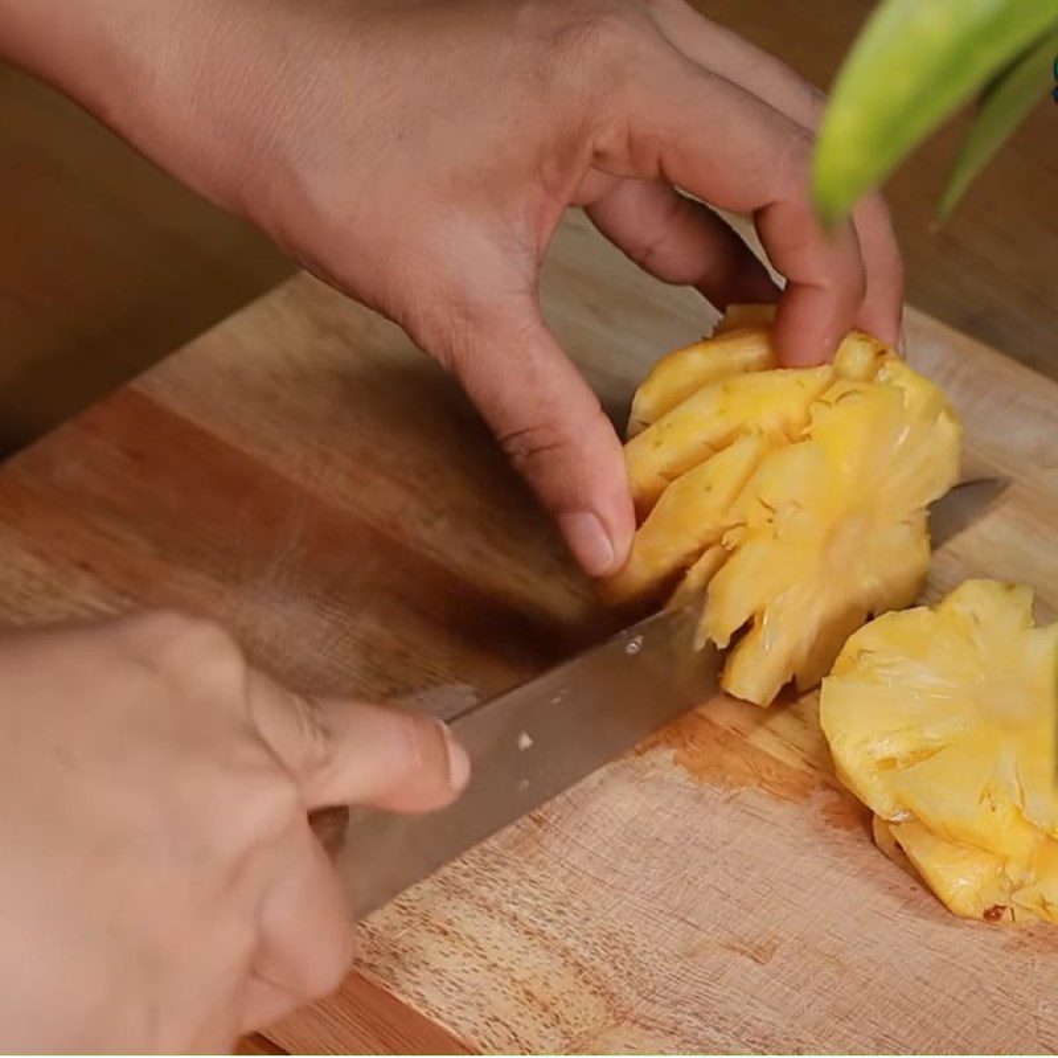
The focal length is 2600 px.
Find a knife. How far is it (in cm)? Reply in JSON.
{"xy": [561, 737], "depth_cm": 59.9}
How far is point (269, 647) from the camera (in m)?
0.639
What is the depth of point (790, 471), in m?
0.604
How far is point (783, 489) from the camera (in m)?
0.604
